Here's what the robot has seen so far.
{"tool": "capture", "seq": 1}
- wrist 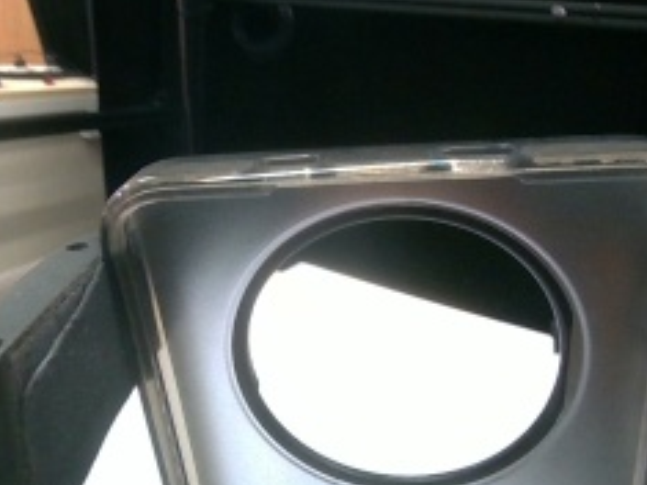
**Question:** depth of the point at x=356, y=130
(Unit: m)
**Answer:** 1.49 m

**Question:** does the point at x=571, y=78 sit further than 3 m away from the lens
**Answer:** no

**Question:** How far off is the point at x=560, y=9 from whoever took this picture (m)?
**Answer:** 1.09 m

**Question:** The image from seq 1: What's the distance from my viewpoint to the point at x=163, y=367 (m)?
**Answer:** 0.08 m

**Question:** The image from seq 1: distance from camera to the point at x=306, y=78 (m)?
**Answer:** 1.53 m

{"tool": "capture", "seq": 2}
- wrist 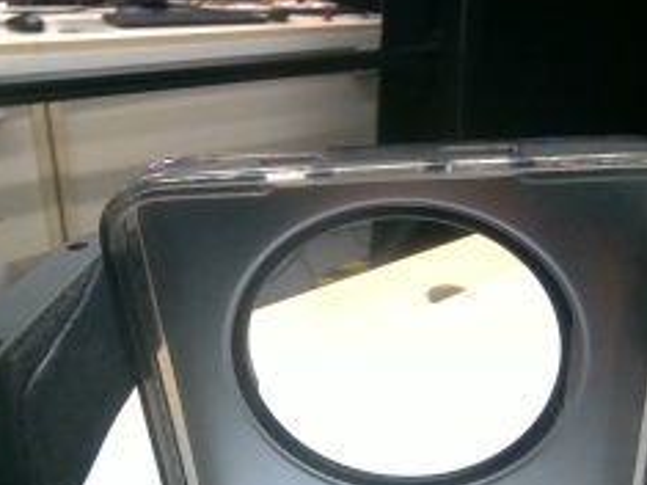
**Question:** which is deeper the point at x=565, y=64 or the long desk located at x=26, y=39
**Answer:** the point at x=565, y=64

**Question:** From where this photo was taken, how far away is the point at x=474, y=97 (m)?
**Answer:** 1.61 m

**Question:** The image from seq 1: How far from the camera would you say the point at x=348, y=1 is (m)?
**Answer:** 1.33 m

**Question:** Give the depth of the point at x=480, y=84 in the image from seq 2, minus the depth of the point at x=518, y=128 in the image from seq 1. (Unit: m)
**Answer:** 0.34 m

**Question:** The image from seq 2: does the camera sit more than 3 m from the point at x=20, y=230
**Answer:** no

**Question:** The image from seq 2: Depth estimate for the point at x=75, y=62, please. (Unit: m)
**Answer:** 1.25 m

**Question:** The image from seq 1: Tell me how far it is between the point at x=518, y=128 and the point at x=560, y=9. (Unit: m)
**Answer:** 0.25 m

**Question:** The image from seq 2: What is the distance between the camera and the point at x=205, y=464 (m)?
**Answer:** 0.09 m

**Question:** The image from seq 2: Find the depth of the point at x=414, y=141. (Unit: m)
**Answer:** 1.60 m

